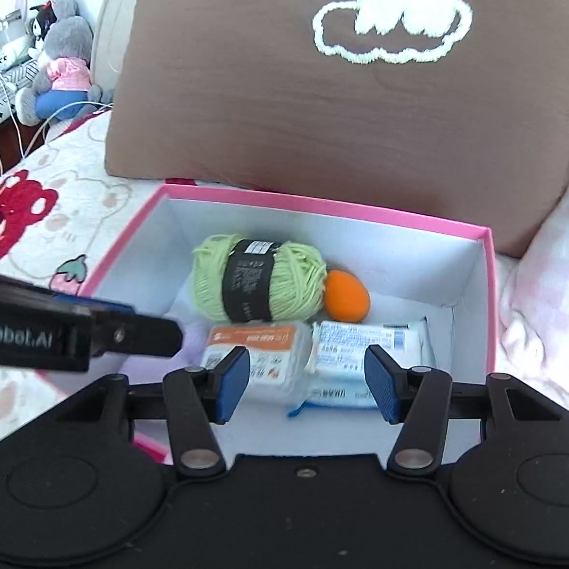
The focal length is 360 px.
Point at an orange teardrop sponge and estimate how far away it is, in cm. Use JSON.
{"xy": [348, 302], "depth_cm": 29.5}
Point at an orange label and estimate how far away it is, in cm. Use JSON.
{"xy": [259, 337], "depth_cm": 27.2}
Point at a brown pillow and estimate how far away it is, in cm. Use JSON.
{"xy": [329, 67], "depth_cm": 30.1}
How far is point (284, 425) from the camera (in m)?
0.271
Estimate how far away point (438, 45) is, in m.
0.241
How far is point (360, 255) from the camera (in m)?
0.304
